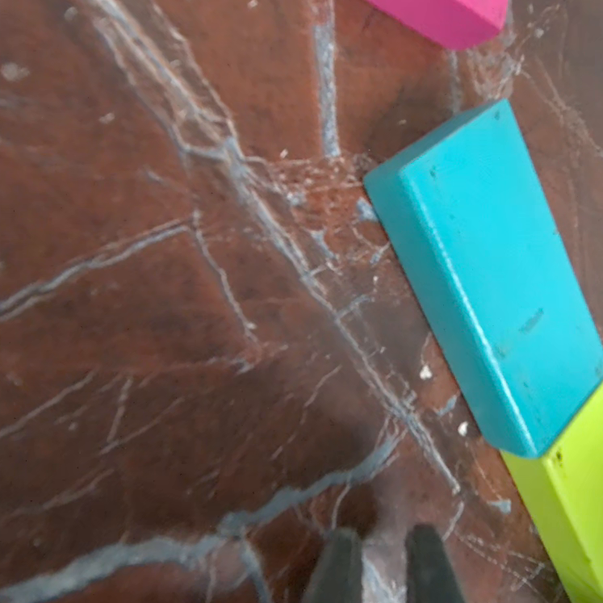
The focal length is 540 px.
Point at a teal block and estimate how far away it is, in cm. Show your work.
Pixel: (461, 204)
Edges: (431, 133), (560, 432)
Span in the image = √((560 - 431)² + (432 - 133)²) = 326 px
Actual span ≈ 6.2 cm
Distance from the camera = focal length · actual span / span in the image = 540 · 6.2 / 326 = 10.3 cm
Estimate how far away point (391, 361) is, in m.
0.106
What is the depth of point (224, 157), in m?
0.088
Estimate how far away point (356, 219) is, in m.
0.102
